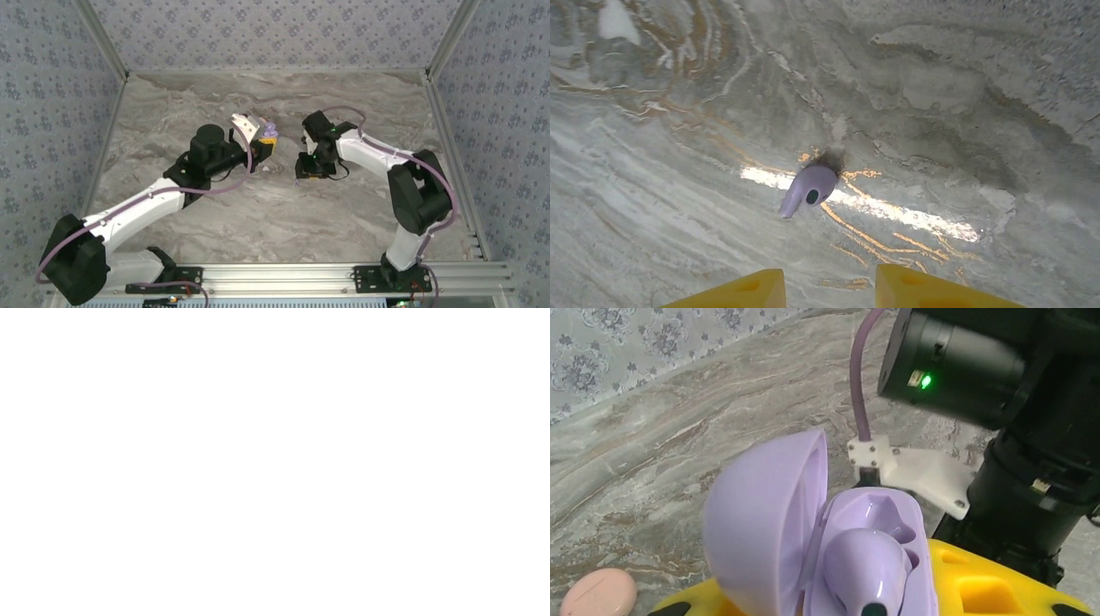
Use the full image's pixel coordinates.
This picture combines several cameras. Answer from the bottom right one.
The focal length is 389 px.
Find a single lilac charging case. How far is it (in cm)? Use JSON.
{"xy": [756, 522], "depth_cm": 5.3}
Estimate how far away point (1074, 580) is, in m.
0.346
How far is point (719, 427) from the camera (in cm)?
46.8
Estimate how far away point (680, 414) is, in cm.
48.1
